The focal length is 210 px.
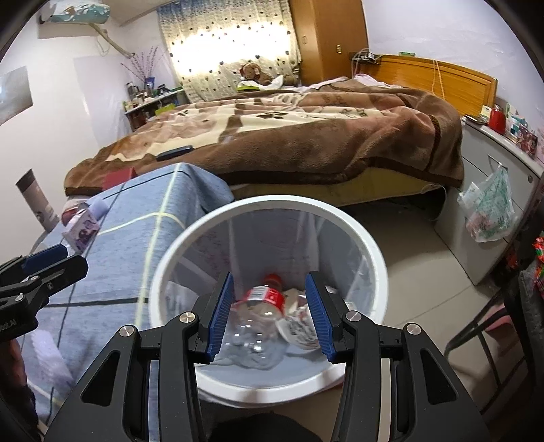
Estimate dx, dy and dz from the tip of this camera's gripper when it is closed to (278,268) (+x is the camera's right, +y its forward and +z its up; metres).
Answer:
(0.015, 0.186, -0.028)

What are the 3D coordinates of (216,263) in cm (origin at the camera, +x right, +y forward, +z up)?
(-7.3, 28.8, -5.3)

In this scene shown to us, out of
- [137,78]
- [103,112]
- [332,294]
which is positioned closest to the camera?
[332,294]

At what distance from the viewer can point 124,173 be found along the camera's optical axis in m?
0.487

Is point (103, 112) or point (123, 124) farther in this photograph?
point (123, 124)

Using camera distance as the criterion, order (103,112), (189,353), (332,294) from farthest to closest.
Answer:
(103,112)
(332,294)
(189,353)

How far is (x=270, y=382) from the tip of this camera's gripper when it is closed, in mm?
85

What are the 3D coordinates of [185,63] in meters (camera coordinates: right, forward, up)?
(-0.959, 1.748, 1.897)

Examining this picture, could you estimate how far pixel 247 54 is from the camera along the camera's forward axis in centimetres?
183.3

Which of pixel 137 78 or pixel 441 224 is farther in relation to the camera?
pixel 137 78

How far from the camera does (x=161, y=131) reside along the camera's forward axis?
88.5cm

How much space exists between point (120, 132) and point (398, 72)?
261.1 cm

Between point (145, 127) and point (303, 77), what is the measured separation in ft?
5.933

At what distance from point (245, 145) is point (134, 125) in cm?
222.9

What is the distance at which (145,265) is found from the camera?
0.218 m

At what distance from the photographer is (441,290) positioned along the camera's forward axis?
1.839 feet

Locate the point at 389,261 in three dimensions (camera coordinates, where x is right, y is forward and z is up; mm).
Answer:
(478, 711, -139)

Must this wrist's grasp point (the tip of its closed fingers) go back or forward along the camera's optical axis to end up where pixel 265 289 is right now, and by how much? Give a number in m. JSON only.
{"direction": "forward", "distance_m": 0.129}

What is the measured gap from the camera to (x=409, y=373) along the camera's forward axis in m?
0.044

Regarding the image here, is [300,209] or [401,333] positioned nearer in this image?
[401,333]

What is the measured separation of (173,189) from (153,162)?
43.0 cm

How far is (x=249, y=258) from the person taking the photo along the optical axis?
12.13 inches

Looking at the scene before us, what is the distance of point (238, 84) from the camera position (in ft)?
6.791

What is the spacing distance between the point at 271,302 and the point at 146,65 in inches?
113.28

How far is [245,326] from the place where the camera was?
21.3cm

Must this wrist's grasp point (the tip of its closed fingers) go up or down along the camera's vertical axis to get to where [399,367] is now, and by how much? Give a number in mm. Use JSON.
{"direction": "down", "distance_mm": 17}

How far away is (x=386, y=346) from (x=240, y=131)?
77.6 centimetres
